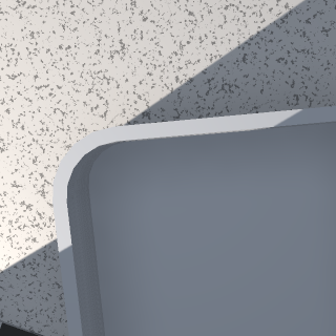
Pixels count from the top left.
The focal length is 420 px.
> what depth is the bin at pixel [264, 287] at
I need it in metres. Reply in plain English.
The bin at pixel [264, 287] has a depth from the camera of 0.262 m.
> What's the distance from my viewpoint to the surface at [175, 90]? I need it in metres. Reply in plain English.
Seen from the camera, the surface at [175, 90] lies at a depth of 0.259 m.
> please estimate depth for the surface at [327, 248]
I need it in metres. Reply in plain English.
The camera is separated from the surface at [327, 248] by 0.262 m.
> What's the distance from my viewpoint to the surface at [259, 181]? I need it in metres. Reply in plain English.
Measured from the camera, the surface at [259, 181] is 0.258 m away.
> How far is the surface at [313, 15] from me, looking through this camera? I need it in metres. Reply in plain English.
From where the picture was taken, the surface at [313, 15] is about 0.259 m away.
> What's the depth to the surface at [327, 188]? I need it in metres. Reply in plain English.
The camera is separated from the surface at [327, 188] by 0.260 m.
